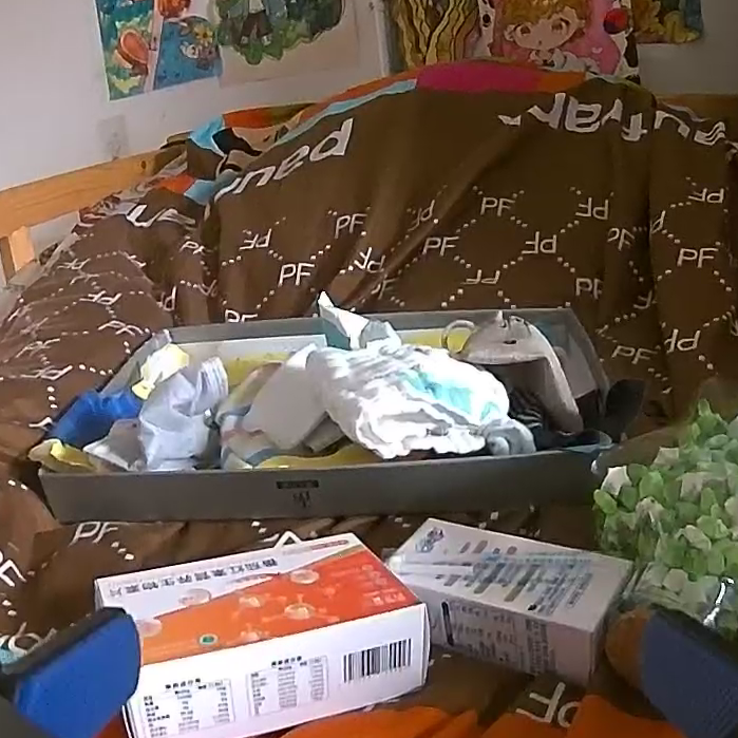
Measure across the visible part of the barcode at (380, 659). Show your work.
Actual span ≈ 2.9 cm
Edges: (344, 669), (411, 652)
Span in pixels = √((411 - 344)² + (669 - 652)²) = 69 px
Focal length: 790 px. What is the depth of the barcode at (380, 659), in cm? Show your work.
Distance from the camera = focal length × actual span / span in pixels = 790 × 2.9 / 69 = 33.2 cm
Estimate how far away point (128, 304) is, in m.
0.708
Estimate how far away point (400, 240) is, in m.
0.763
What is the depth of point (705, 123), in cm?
82.8
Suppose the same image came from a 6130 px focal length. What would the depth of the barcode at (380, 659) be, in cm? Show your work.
Distance from the camera = focal length × actual span / span in pixels = 6130 × 2.9 / 69 = 257.6 cm
